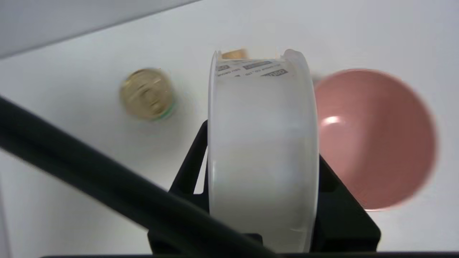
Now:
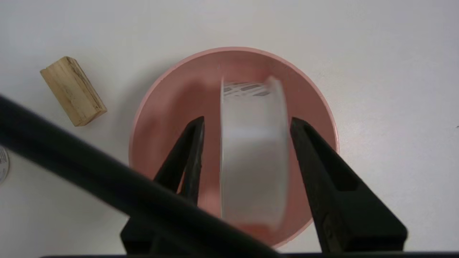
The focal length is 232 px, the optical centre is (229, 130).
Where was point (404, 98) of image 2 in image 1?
out of view
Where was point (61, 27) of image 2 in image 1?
[237, 30]
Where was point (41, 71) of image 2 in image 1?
[220, 54]
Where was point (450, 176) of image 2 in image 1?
out of view
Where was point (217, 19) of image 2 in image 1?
[345, 54]
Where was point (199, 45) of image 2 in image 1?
[328, 68]
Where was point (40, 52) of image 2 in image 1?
[218, 42]
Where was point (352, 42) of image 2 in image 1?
[443, 96]
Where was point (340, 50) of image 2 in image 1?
[432, 99]
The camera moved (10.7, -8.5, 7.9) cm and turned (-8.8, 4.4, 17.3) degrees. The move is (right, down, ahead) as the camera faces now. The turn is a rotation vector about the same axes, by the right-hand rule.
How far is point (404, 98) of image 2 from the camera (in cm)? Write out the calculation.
In image 1: out of view, so can't triangulate
Depth by eye ≈ 24.0 cm
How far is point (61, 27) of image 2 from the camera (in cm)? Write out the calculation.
In image 1: (237, 30)
Lens distortion: small
With the camera's turn undone = (237, 30) rotated by (8.8, -4.4, -17.3) degrees = (181, -11)
Disparity in x = 181 - 61 = 120 px
Pixels from centre = 181 - 229 = -48 px
Depth = (focal length * move right - pixels from centre * move ahead) / disparity = (232 * 10.7 - (-48) * 7.9) / 120 = (2482.4 - (-379.2)) / 120 = 2861.6 / 120 = 23.8 cm
